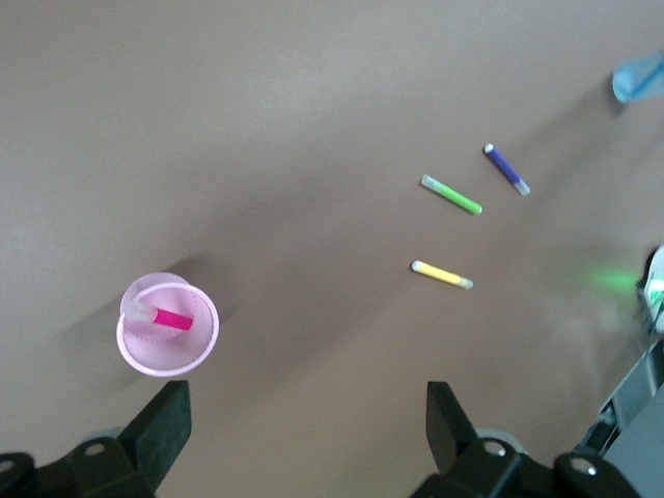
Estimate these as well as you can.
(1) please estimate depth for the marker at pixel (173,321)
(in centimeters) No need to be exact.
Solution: 42
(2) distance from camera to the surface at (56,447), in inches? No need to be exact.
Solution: 17
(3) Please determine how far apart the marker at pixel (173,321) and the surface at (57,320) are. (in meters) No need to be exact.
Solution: 0.12
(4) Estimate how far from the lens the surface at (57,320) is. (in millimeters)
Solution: 413
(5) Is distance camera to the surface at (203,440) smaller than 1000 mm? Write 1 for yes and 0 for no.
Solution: 1
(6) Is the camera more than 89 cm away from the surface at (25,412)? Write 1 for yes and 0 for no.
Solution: 0
